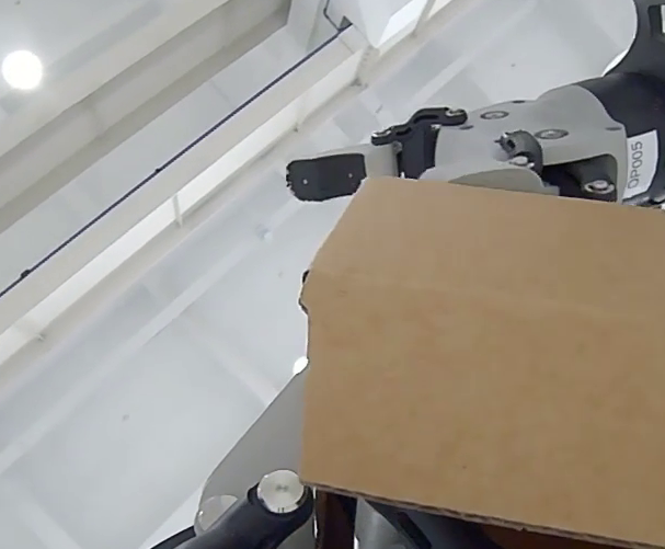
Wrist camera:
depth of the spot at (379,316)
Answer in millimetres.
81 millimetres.
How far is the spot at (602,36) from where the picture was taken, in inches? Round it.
159 inches.
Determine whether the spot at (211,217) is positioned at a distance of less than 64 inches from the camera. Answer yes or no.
No.
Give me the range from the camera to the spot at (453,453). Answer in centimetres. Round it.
7 centimetres.
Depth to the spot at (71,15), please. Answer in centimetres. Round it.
347 centimetres.
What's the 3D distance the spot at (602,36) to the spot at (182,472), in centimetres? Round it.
448 centimetres.
